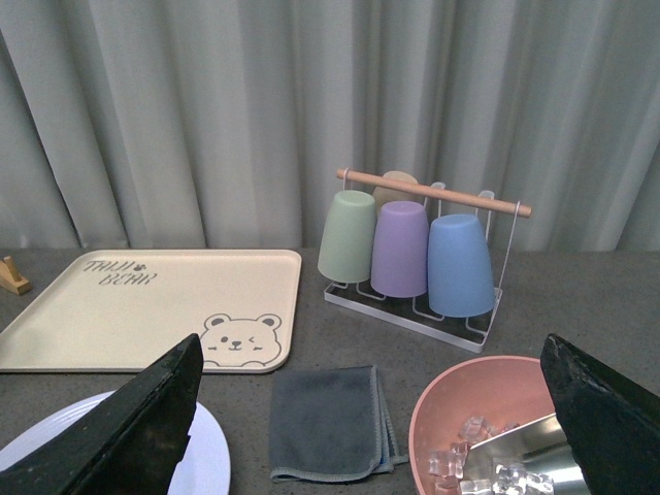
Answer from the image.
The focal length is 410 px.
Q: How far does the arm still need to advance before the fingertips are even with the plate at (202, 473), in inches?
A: ~5.4 inches
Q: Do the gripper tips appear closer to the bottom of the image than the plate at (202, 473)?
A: No
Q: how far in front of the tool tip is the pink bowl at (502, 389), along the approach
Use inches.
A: ~7.4 inches
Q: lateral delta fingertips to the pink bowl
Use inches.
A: Right by 5.9 inches
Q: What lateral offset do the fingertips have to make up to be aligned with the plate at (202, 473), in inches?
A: Left by 4.8 inches
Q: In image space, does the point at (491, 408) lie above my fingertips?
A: No
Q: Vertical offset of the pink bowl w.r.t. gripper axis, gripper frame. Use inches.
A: Down by 9.0 inches
